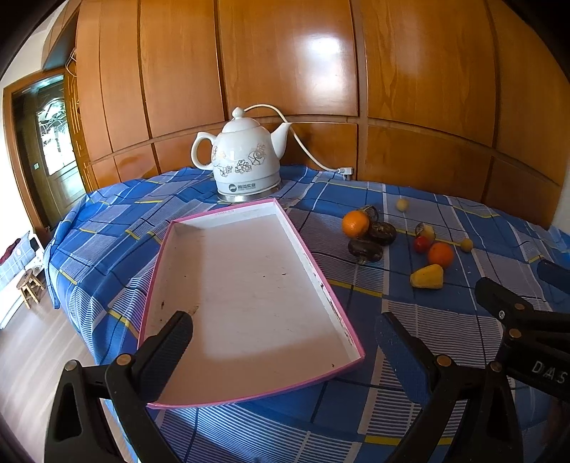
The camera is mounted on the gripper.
Who is nearer to the camera, the surface at x=324, y=314 or the kettle near x=246, y=162? The surface at x=324, y=314.
Who is nearer to the camera, the pink-rimmed tray near x=314, y=264 or the surface at x=258, y=119? The pink-rimmed tray near x=314, y=264.
Who is nearer to the camera, the surface at x=233, y=432 or the surface at x=330, y=156? The surface at x=233, y=432.
Who is nearer to the camera, the surface at x=299, y=270 or the surface at x=216, y=109? The surface at x=299, y=270.
